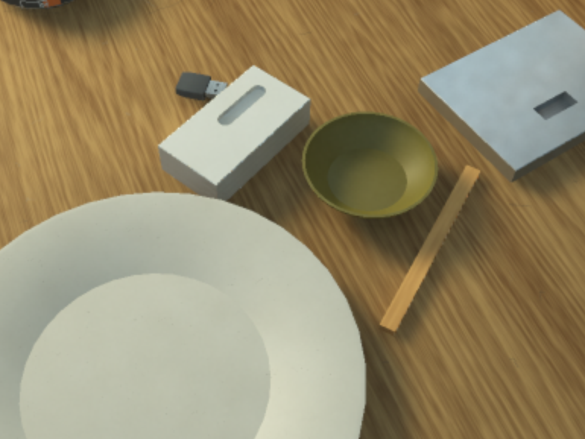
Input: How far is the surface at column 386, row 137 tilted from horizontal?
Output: 44 degrees
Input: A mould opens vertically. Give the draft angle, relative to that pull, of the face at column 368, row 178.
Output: 90 degrees
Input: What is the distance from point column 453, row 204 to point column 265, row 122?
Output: 12.3 centimetres
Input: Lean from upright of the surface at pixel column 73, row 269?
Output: 72 degrees
